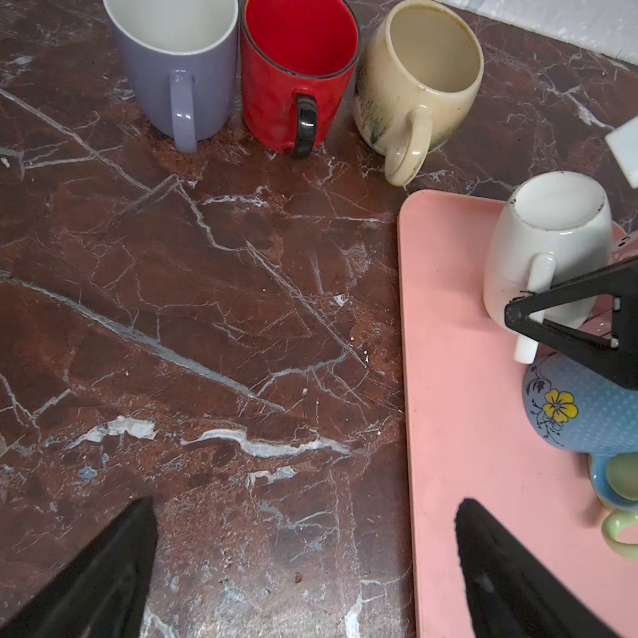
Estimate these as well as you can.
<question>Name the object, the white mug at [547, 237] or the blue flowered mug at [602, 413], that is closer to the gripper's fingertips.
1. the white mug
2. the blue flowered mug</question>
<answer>1</answer>
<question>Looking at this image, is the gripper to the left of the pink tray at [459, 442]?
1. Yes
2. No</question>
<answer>1</answer>
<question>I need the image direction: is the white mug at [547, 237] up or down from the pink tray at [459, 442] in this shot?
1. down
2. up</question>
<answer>2</answer>
